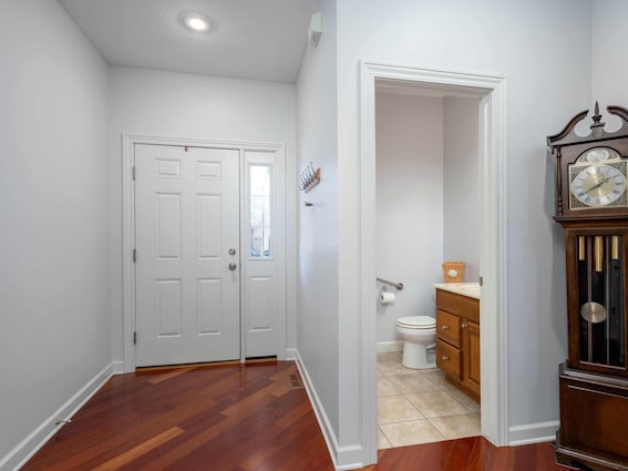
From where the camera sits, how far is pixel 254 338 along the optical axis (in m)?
3.35

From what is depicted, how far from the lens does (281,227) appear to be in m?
3.39

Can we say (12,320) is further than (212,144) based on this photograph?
No

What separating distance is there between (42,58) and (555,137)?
3021 mm

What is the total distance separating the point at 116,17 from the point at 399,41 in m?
2.04

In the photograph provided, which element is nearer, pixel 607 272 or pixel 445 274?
pixel 607 272

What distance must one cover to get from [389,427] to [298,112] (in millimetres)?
2724

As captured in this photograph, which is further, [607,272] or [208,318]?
[208,318]

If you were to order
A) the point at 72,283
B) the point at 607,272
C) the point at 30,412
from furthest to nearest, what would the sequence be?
the point at 72,283 > the point at 30,412 > the point at 607,272

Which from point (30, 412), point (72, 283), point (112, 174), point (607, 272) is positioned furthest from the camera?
point (112, 174)

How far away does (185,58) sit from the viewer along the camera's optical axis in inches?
116

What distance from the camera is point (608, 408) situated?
1591mm

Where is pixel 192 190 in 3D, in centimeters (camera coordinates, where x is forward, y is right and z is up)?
(325, -116, 43)

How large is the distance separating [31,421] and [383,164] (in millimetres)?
3367

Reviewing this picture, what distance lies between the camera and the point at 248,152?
11.0 feet

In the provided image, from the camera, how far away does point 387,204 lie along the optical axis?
11.7ft

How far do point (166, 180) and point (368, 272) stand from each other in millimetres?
2330

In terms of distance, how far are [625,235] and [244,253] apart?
2.82 metres

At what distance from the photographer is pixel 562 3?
6.33 ft

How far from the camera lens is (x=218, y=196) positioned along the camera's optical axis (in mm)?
3294

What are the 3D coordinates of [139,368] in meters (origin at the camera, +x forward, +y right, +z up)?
(3.15, -1.60, -1.22)

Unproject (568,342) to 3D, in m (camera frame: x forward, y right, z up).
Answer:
(1.73, 1.36, -0.57)

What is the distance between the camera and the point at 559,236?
1.92m
